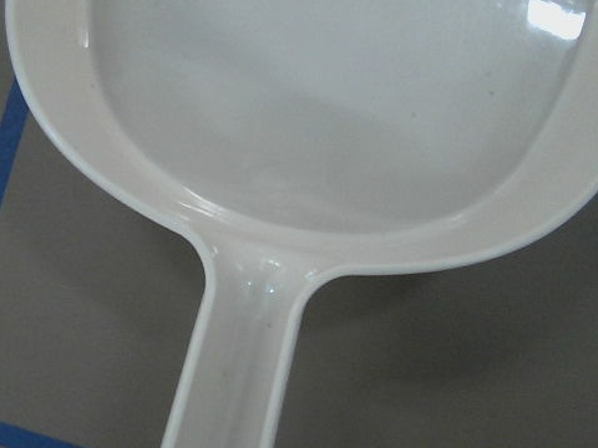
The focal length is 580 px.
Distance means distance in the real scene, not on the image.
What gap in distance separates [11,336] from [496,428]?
0.667ft

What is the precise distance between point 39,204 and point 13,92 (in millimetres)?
48

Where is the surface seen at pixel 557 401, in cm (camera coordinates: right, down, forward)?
(10.6, 7.3, 24.2)

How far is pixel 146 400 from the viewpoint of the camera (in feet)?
0.763

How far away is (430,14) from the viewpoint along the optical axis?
22.6cm

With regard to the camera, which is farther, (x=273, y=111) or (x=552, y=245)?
(x=552, y=245)

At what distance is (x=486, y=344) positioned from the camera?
0.240m

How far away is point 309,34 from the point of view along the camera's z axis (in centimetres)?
22.3

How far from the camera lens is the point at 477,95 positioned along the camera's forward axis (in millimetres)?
227

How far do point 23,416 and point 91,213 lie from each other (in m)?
0.089

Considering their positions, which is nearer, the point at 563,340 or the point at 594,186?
the point at 594,186

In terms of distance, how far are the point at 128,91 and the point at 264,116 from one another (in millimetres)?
51

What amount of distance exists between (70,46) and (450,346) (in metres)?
0.185

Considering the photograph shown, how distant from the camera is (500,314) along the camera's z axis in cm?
24.1

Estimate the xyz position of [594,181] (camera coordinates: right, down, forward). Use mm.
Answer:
(106, -15, 217)

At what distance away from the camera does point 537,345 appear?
0.795ft

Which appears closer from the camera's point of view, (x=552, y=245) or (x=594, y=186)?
(x=594, y=186)

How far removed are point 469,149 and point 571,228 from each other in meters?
0.058

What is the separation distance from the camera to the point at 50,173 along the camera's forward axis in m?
0.236

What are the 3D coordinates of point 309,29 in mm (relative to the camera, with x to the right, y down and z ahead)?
(4, -73, 222)

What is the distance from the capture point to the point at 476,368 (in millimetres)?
239
